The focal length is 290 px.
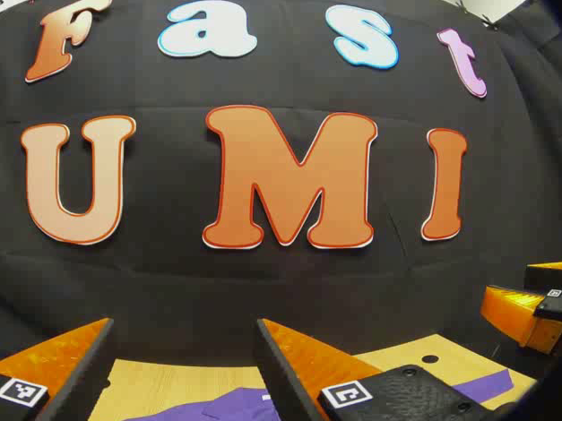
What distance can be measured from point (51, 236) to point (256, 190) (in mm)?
502

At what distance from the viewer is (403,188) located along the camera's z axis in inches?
24.59

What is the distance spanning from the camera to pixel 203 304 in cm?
62.1

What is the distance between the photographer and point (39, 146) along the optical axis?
0.490 m

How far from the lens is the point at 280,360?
0.113 m

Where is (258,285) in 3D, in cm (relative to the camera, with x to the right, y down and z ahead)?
(-4.4, 19.3, 63.5)

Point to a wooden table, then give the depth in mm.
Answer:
[158,383], 537 mm

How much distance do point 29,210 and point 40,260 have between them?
151 mm

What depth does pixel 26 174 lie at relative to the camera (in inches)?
19.25

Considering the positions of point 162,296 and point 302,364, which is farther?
point 162,296

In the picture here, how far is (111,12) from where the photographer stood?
51.8 cm

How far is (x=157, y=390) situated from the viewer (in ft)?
1.657

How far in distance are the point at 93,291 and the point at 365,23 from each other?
1036mm

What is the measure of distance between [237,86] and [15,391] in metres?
0.649

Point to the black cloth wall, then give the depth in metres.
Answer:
(194,291), 0.612 metres

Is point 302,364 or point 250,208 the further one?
point 250,208

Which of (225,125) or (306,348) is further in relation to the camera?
(225,125)

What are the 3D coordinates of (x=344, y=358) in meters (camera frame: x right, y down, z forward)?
(0.035, 0.074, 0.113)

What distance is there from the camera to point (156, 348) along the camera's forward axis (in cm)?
61.4
